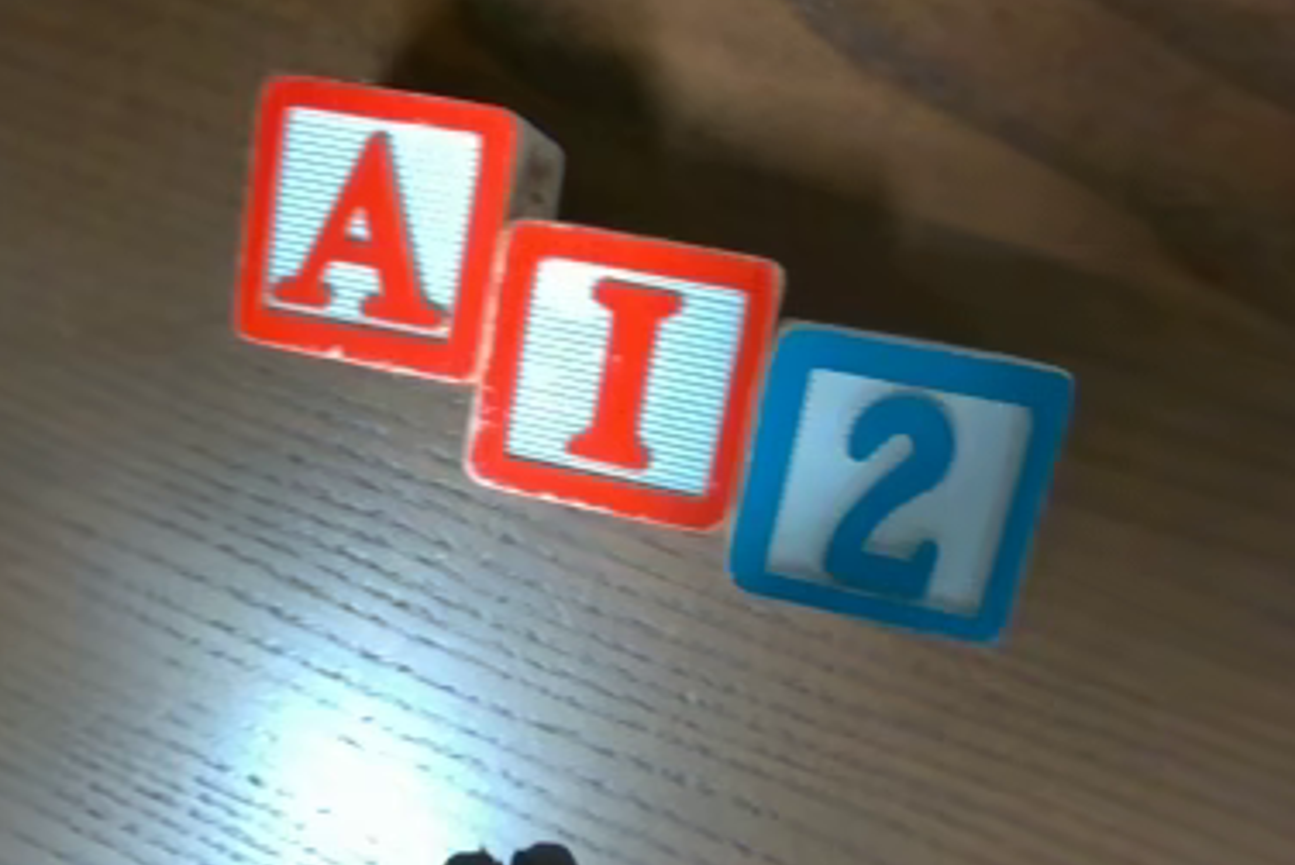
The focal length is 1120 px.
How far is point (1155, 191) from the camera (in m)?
0.13
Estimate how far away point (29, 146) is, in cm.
16.4
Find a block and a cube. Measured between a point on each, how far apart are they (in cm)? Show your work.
Block: at (401, 174), depth ≈ 12.2 cm
Cube: at (628, 318), depth ≈ 11.9 cm
Offset across the image ≈ 2.9 cm
Depth offset = 12.2 - 11.9 = 0.3 cm
Total distance = sqrt(offset across the image^2 + depth offset^2) = sqrt(2.9^2 + 0.3^2) = 2.9 cm
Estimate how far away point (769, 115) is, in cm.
14.0
